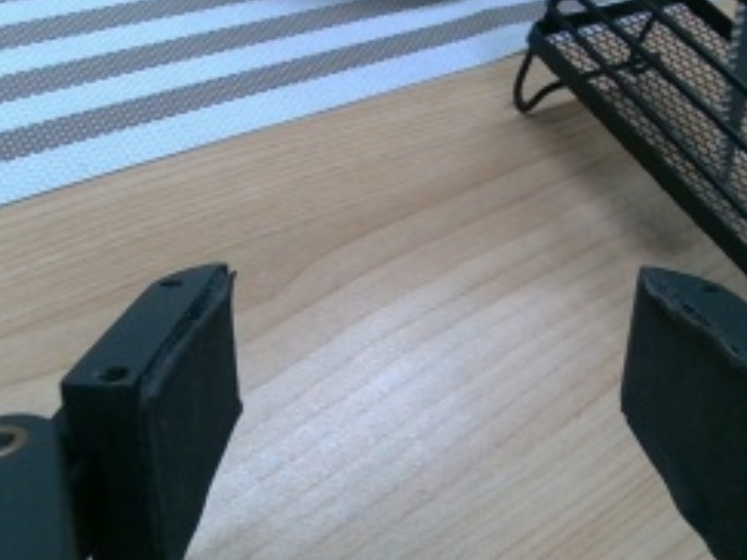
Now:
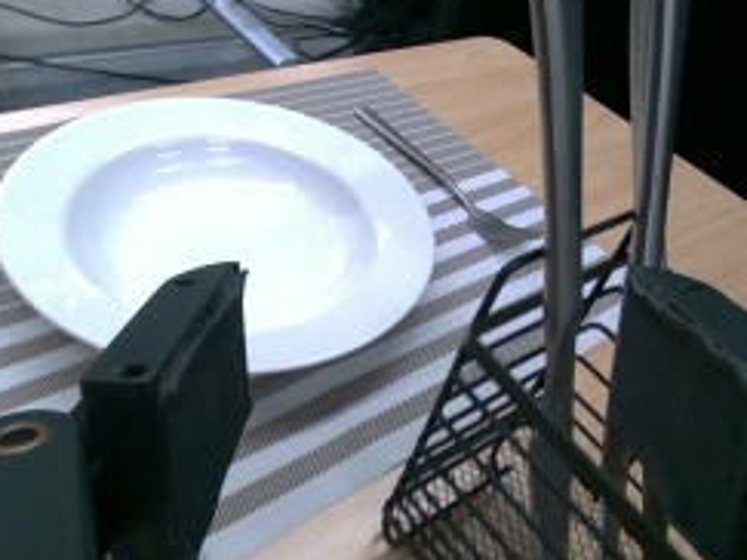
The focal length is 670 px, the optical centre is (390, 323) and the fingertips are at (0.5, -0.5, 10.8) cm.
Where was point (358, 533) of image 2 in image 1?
[483, 99]
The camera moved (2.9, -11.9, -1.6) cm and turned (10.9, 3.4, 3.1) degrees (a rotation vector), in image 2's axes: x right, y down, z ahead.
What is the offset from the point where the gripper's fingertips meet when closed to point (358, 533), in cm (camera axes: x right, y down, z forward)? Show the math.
In image 1: (483, 99)
Lens distortion: small
Corrected for the turn = (483, 99) rotated by (-10.9, -3.4, -3.1) degrees = (431, 231)
Shift in y = 231 − 533 = -302 px
Pixels from centre = 231 − 323 = -92 px
Depth = (focal length × move down − pixels from centre × move ahead) / shift = (670 × (-11.9) − (-92) × (-1.6)) / (-302) = (-7973 − 147.2) / (-302) = -8120.2 / (-302) = 26.9 cm
Right of the camera = (x − centre x) × depth / focal length = (358 − 390) × 26.9 / 670 = -1.3 cm
Down from the camera = (y − centre y) × depth / focal length = (533 − 323) × 26.9 / 670 = 8.4 cm
Offset = (right, down, depth) − fingertips = (-1.3, 8.4, 26.9) − (0.5, -0.5, 10.8) = (-1.8, 8.9, 16.1) cm
Between the fingers? no
